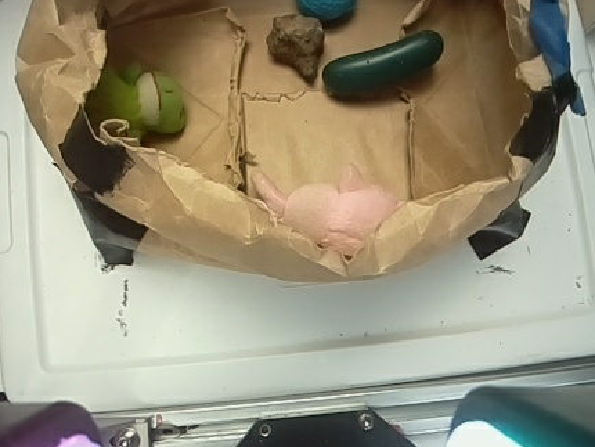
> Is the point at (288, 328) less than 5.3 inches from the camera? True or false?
False.
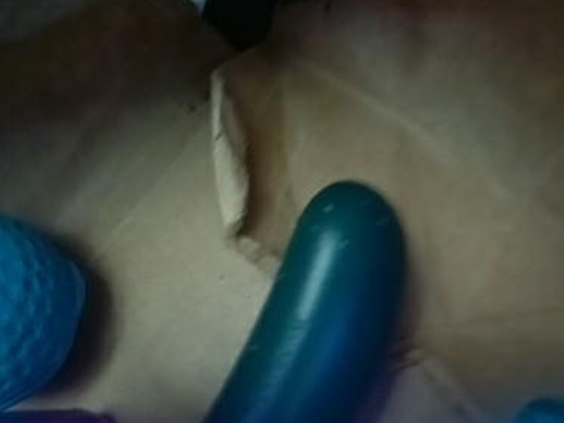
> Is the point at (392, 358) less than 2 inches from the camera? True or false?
False.
